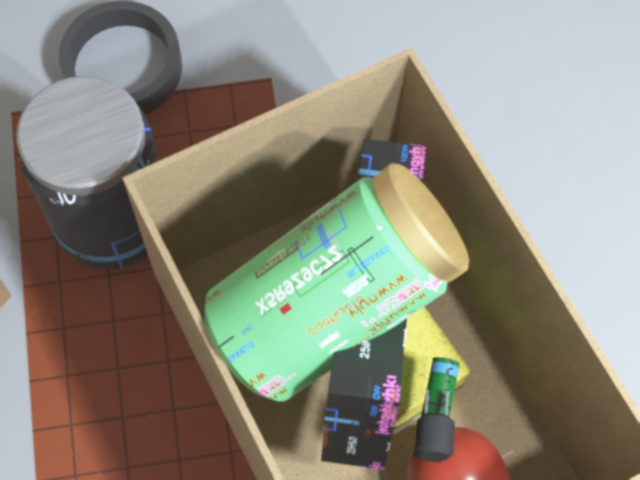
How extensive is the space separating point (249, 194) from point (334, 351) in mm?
188

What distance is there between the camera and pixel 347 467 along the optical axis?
0.85m

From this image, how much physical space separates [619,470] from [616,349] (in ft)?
0.47

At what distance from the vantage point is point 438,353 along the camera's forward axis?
84.5 centimetres

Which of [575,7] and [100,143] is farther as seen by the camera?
[575,7]

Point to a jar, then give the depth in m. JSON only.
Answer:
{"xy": [334, 283], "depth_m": 0.675}

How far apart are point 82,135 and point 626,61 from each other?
44.3 cm

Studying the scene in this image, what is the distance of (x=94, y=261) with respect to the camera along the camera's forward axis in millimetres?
888

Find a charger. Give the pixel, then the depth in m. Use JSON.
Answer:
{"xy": [435, 434], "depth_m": 0.752}

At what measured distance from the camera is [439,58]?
3.206 ft

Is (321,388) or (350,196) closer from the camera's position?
(350,196)

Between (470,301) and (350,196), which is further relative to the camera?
(470,301)

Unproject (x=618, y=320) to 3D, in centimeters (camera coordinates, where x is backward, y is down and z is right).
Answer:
(-89.5, 5.8, 21.6)

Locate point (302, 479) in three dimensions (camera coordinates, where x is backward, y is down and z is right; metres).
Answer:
(-0.847, 0.164, -0.012)

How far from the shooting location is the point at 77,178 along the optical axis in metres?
0.78

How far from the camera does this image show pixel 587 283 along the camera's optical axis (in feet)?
2.97

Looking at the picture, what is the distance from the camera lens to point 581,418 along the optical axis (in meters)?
0.78

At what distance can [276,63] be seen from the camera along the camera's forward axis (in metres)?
0.97

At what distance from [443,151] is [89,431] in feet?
1.03
